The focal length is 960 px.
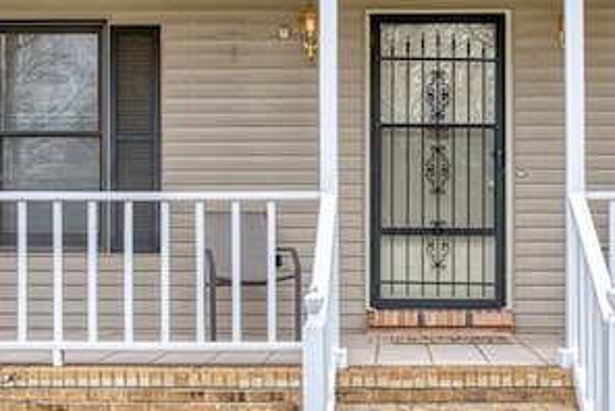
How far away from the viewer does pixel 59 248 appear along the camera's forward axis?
192 inches

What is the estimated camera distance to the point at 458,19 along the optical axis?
6295mm

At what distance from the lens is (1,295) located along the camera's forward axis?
253 inches

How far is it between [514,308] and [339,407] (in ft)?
6.65

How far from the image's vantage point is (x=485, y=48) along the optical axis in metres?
6.29

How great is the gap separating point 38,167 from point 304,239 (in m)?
1.81

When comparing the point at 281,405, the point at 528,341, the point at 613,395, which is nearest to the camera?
the point at 613,395

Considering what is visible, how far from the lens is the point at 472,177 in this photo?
247 inches

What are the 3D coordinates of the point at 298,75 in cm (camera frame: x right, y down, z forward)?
(-5, -85, 636)

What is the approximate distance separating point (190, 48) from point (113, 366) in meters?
2.44

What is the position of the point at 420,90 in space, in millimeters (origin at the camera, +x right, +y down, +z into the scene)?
(748, -759, 6309)

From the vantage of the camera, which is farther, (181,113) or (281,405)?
(181,113)

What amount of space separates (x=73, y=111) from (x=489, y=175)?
2.76m

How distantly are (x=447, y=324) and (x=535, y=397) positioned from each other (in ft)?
5.35

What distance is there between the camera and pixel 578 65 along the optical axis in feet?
15.6

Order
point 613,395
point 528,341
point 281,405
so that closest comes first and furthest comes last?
point 613,395
point 281,405
point 528,341

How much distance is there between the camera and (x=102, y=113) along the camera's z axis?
21.3 feet

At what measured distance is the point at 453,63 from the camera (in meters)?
6.31

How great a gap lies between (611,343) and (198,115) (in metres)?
3.43

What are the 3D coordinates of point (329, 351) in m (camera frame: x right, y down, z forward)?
(0.10, 0.68, 4.42)

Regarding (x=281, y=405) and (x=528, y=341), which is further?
(x=528, y=341)

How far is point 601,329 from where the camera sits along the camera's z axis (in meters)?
3.98
